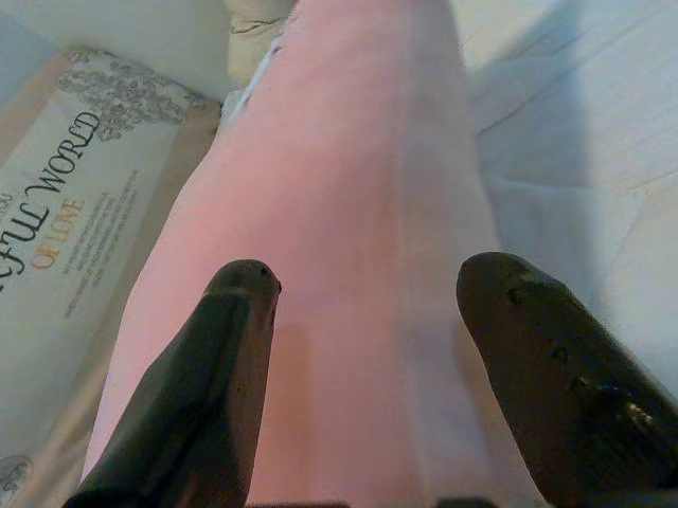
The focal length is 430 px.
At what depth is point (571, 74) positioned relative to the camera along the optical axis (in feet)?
0.841

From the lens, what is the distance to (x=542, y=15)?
303 millimetres

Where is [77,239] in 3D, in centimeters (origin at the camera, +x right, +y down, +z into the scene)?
(-54.8, -2.6, 90.9)

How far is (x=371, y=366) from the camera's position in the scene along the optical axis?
111 mm

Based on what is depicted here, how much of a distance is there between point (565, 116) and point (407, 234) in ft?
0.519

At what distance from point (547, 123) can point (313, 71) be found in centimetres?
14.1

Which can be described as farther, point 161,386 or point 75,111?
point 75,111

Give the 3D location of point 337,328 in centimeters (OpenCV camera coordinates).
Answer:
(0.0, 2.2, 12.3)

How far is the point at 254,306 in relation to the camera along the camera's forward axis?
0.082 m

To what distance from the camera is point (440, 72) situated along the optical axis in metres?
0.215

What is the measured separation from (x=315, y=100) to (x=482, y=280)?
0.465ft

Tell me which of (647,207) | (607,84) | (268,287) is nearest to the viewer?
(268,287)

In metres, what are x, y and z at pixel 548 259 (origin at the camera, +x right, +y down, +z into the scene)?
(0.103, 0.004, 0.211)

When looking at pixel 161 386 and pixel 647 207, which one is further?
pixel 647 207

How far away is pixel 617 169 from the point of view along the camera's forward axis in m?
0.204

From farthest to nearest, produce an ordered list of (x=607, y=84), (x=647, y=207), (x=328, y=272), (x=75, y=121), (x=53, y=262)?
(x=75, y=121) > (x=53, y=262) > (x=607, y=84) > (x=647, y=207) > (x=328, y=272)

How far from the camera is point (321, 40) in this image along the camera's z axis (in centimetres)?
22.7

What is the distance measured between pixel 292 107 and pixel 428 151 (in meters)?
0.073

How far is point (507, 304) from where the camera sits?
8.2 cm

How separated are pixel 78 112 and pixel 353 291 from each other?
121.6 cm

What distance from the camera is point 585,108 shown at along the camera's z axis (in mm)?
236

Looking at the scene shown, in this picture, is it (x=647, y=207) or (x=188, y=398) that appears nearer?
(x=188, y=398)

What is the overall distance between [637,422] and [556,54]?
28.1 cm
